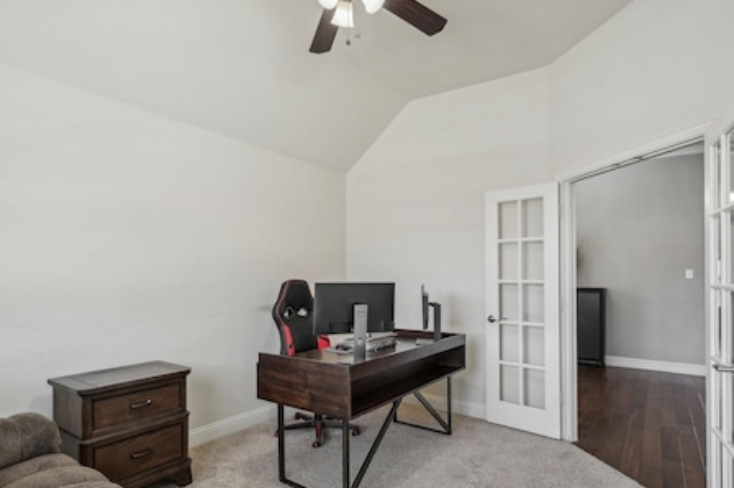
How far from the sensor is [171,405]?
102 inches

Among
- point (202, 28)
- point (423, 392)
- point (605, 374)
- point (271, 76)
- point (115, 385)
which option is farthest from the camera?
point (605, 374)

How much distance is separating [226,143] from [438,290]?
2345mm

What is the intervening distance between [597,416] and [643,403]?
2.35 feet

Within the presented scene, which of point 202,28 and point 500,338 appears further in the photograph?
point 500,338

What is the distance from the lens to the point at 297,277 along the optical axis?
4.25 metres

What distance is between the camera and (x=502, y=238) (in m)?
3.94

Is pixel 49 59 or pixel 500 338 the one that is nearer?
pixel 49 59

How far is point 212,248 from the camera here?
138 inches

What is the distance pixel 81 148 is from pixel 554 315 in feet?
11.8

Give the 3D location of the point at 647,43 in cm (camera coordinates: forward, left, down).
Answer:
(293, -171, -121)

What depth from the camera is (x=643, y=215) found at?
596 cm

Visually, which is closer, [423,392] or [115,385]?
[115,385]

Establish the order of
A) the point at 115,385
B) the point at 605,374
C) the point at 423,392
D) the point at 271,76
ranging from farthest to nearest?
the point at 605,374 > the point at 423,392 > the point at 271,76 > the point at 115,385

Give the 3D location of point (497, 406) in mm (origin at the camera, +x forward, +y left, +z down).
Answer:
(3790, -1136, 1444)

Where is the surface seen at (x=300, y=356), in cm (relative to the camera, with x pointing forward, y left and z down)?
(275, 43, 73)

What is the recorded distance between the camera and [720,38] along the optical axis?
8.04 feet

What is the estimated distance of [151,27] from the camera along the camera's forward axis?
8.86 ft

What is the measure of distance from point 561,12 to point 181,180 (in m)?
2.91

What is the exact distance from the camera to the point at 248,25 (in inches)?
117

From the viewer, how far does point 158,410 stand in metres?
2.53

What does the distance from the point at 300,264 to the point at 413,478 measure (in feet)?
7.47

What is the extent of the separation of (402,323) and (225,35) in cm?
293
